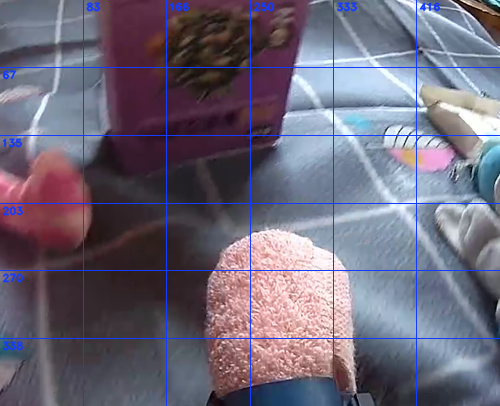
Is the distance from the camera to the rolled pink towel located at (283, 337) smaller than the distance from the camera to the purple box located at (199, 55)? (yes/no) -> Yes
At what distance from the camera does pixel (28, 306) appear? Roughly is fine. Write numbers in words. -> Sixteen centimetres
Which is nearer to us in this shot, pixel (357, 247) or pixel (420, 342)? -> Pixel (420, 342)
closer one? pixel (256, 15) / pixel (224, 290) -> Pixel (224, 290)
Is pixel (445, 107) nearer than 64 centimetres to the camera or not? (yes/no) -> Yes
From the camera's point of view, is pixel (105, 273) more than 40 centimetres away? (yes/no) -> No
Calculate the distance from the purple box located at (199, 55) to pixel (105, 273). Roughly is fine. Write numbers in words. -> Eleven centimetres
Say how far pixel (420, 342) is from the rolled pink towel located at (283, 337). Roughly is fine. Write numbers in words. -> Nine centimetres
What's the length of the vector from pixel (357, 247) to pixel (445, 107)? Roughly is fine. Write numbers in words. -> Eighteen centimetres
